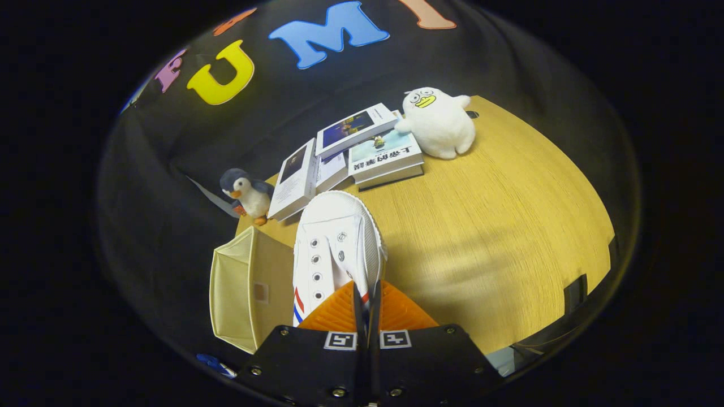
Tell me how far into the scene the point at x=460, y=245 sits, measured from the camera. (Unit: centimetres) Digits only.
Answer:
28.9
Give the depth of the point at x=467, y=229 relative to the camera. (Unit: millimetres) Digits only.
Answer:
297
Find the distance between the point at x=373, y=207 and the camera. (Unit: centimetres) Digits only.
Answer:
41.8
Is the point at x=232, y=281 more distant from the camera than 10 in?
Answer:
Yes
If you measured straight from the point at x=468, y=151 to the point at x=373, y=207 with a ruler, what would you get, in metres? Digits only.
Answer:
0.280
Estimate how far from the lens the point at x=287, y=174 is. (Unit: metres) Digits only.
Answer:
0.527
